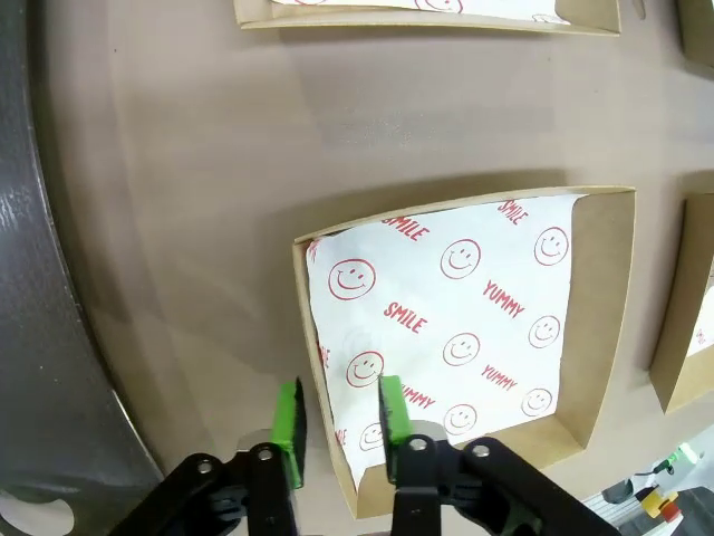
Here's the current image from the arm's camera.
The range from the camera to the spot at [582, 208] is 15.6cm.
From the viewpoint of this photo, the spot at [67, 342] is 14.7cm away.
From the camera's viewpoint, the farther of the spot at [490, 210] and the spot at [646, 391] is the spot at [646, 391].
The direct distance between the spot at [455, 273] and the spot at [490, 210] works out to 3.0cm.
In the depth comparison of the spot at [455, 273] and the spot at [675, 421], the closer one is the spot at [455, 273].
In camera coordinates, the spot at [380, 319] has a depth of 16.4cm.
